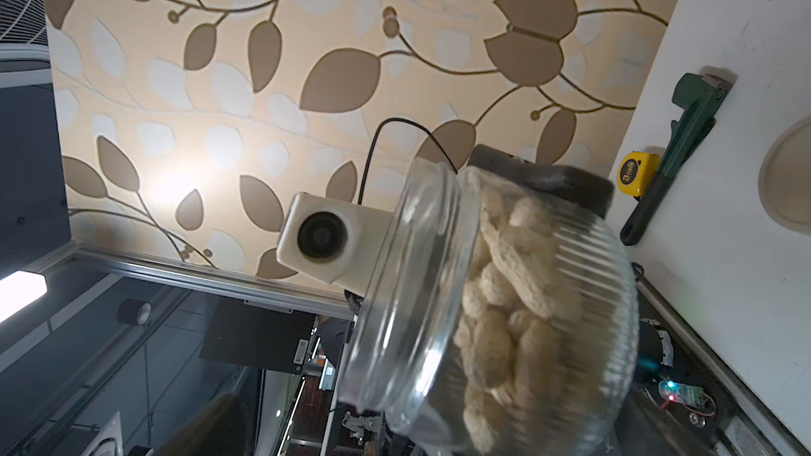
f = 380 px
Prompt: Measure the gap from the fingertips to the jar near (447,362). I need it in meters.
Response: Distance is 0.017 meters.

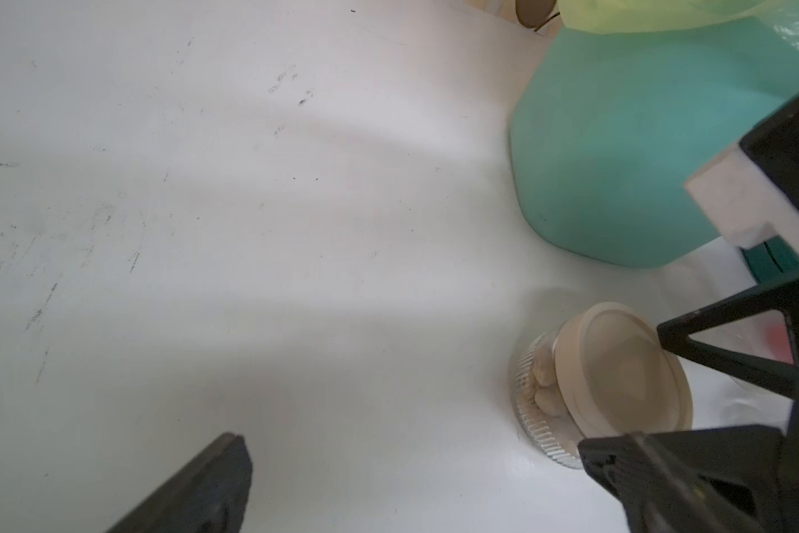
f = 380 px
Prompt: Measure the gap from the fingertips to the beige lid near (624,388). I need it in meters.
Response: Distance is 0.162 meters.

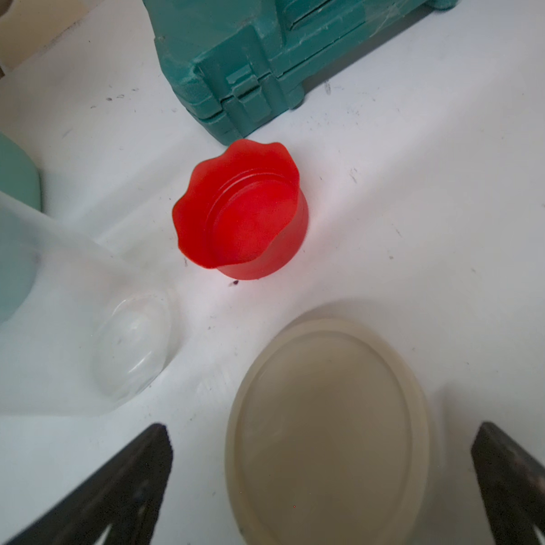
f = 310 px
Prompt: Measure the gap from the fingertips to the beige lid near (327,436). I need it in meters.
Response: Distance is 0.032 meters.

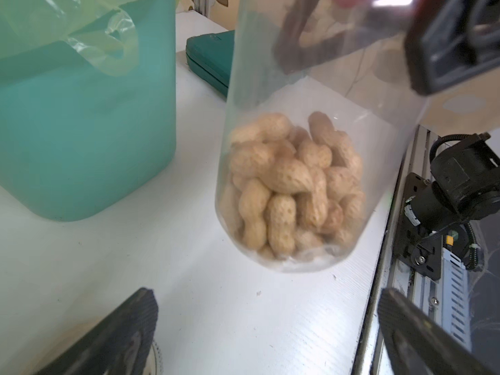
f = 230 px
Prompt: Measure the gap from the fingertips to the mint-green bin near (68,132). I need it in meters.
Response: Distance is 0.198 meters.

